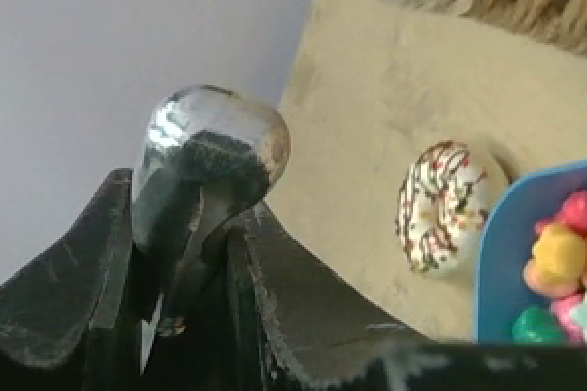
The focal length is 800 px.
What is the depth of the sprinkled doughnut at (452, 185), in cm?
39.7
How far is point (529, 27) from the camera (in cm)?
22.2
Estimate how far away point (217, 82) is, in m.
0.720
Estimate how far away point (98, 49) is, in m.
0.695
